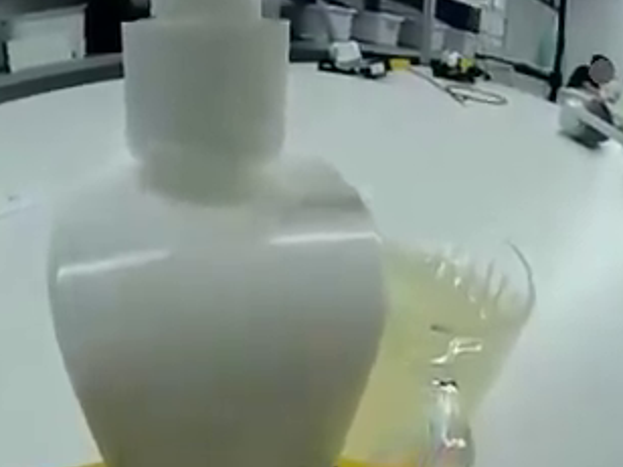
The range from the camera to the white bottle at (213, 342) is 6.3 cm.
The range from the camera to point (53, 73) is 166.7 cm.
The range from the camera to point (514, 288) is 28.6 cm.
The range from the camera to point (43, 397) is 16.0 cm.
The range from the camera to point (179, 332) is 6.1 cm.
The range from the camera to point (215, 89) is 6.4 cm.
